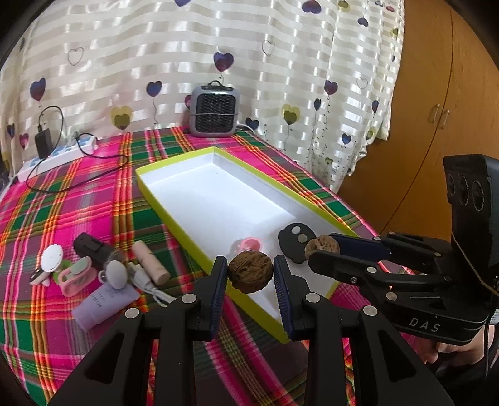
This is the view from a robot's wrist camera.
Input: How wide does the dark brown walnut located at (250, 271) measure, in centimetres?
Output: ~2.8 cm
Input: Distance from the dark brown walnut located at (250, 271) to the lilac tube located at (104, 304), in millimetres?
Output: ~129 mm
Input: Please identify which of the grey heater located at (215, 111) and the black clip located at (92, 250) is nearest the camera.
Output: the black clip
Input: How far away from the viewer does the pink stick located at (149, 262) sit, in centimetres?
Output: ~15.9 cm
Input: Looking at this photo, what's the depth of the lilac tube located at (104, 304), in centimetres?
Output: ~11.3 cm
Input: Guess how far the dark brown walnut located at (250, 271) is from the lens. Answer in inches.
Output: ~4.4 in
